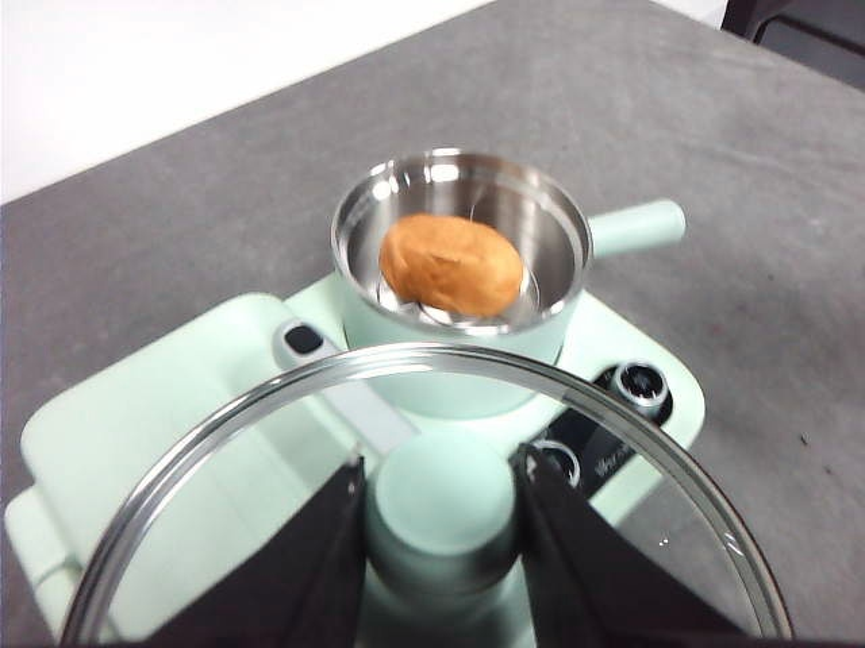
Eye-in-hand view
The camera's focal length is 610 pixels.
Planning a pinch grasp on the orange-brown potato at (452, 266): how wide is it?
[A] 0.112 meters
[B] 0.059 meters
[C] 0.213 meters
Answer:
[B] 0.059 meters
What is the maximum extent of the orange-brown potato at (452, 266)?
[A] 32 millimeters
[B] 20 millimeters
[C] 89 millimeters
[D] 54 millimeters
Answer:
[C] 89 millimeters
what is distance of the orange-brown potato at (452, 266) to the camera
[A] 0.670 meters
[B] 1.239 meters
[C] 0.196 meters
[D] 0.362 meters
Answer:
[D] 0.362 meters
